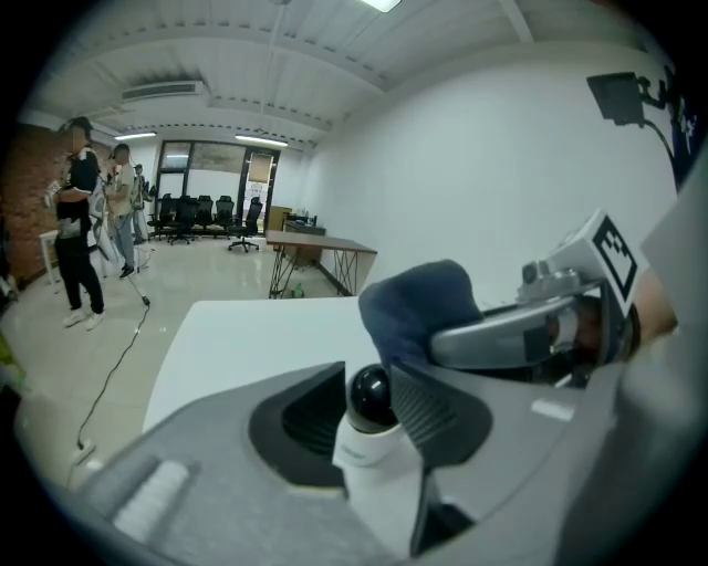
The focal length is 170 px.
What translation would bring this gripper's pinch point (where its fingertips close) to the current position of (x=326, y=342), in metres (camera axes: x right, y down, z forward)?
(-0.073, 0.060, 0.188)

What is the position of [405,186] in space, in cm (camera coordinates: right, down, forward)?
(37.7, -83.0, 131.5)

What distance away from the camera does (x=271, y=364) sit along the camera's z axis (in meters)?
0.218

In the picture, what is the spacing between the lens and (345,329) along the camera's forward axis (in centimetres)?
34.6

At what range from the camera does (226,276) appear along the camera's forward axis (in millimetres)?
1888

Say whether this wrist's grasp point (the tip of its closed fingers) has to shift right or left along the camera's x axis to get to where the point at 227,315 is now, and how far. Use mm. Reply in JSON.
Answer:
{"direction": "left", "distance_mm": 281}

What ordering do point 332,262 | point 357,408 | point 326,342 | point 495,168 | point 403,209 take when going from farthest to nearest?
point 332,262, point 403,209, point 495,168, point 326,342, point 357,408

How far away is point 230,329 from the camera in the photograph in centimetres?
25.3

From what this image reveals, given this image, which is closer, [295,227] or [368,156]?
[368,156]

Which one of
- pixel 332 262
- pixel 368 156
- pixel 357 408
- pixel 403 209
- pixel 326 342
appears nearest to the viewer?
pixel 357 408

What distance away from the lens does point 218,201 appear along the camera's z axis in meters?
3.151

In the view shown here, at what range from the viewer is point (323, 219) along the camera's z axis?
273.0 cm

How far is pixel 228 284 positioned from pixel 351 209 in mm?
1809

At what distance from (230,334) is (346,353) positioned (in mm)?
211

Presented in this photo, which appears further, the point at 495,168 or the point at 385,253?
the point at 385,253

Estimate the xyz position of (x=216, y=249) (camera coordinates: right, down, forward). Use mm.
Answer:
(-2862, -634, 2643)

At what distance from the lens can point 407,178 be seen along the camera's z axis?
1.288m

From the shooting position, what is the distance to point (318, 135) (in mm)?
3060

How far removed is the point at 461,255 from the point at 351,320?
0.897 metres

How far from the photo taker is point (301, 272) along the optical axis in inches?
100.26

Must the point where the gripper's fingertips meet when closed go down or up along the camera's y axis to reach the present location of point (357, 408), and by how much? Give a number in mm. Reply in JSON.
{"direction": "down", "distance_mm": 40}

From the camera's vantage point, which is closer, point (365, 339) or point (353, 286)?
point (365, 339)

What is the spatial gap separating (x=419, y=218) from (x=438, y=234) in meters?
0.226

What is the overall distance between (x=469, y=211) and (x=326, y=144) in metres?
3.365

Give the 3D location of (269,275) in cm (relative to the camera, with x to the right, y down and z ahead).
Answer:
(-133.8, -8.1, 223.3)

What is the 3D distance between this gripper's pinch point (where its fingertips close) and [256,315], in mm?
307

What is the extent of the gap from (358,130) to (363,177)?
90.7cm
